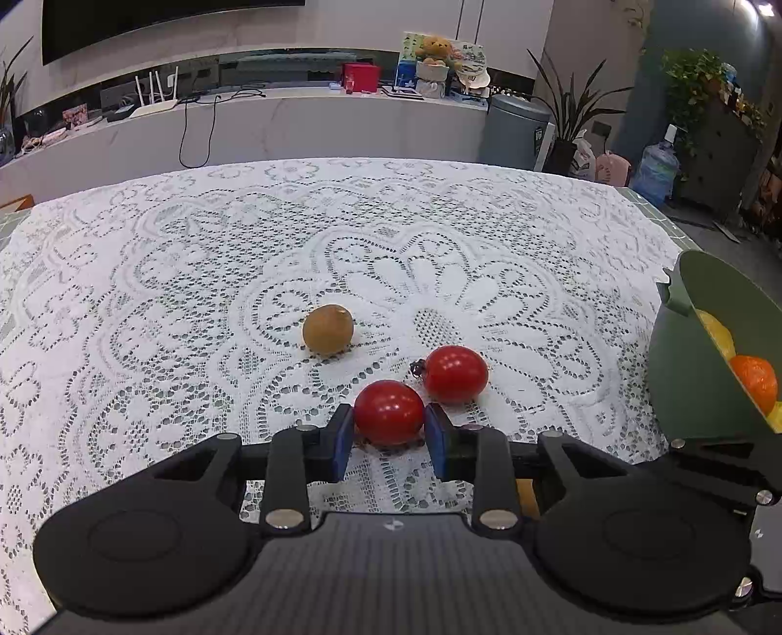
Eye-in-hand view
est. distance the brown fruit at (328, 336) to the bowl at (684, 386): 19.5cm
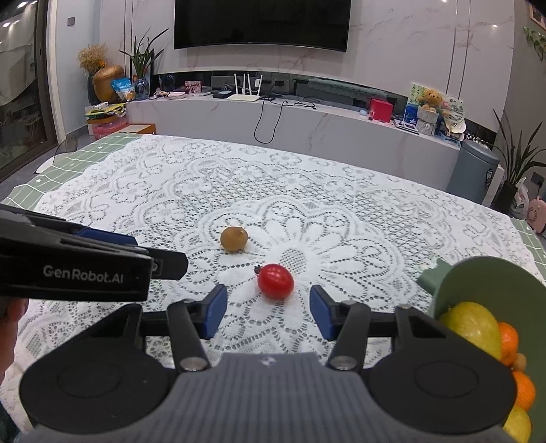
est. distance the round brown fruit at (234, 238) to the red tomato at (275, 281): 7.1cm
